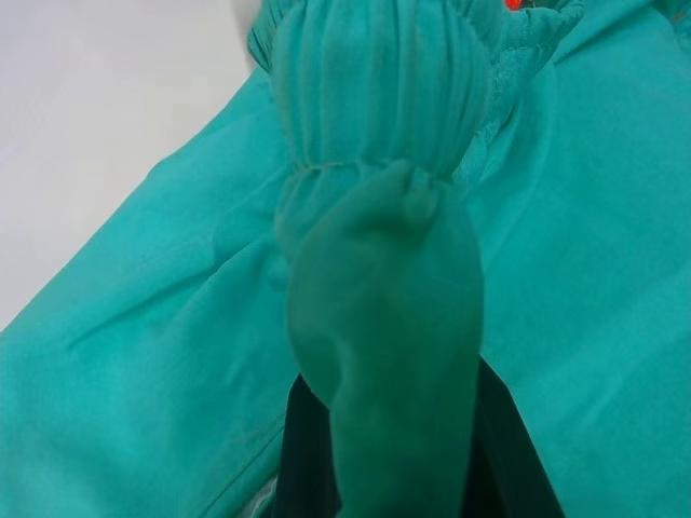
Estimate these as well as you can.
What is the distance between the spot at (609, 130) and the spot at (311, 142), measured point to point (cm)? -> It's about 11.5 cm.
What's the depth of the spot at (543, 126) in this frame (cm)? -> The spot at (543, 126) sits about 13.2 cm away.
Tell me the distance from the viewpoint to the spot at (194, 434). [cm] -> The camera is 11.5 cm from the spot at (194, 434).
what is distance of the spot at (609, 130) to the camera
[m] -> Maybe 0.136 m.
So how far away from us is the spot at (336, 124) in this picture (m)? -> Around 0.069 m.
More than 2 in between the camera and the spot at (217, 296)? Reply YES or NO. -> YES
